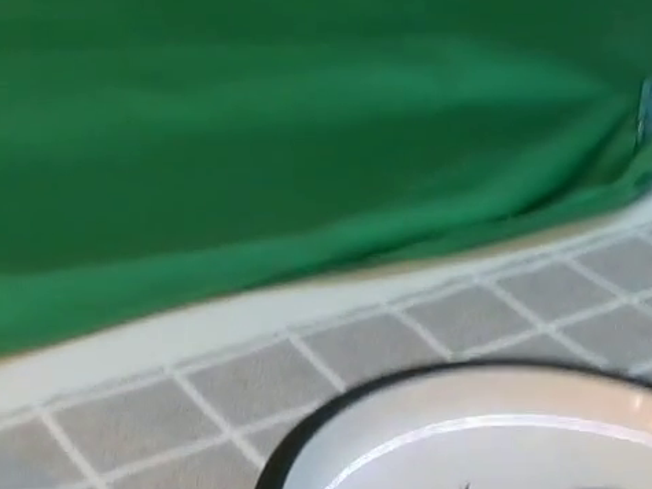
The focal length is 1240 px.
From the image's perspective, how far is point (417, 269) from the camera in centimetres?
51.0

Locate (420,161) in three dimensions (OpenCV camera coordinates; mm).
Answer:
(39, -34, 511)

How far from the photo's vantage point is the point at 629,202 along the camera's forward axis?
590mm

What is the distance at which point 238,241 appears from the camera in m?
0.474

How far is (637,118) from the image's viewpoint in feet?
1.934

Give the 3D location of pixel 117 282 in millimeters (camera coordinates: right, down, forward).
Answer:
(-74, 13, 448)

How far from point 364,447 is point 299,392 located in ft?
0.171

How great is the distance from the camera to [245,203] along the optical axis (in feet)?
1.535

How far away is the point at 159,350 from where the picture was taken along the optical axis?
440 mm

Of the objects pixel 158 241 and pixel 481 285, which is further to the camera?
pixel 481 285

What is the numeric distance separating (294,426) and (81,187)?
117 millimetres

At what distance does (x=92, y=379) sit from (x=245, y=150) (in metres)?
0.100

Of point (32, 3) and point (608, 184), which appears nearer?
point (32, 3)

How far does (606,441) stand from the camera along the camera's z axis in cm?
40.5

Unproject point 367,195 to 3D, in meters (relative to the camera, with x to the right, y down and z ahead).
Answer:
(0.017, -0.020, 0.501)

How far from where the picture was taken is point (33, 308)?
0.429 metres

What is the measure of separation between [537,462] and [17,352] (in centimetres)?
18.0

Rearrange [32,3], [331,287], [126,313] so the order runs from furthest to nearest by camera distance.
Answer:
[331,287] → [126,313] → [32,3]

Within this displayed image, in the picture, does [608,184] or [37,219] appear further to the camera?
[608,184]

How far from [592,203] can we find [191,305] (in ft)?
0.669

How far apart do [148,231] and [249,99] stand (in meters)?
0.060

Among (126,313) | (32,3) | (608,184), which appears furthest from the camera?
(608,184)

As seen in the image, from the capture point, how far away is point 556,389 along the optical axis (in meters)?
0.412
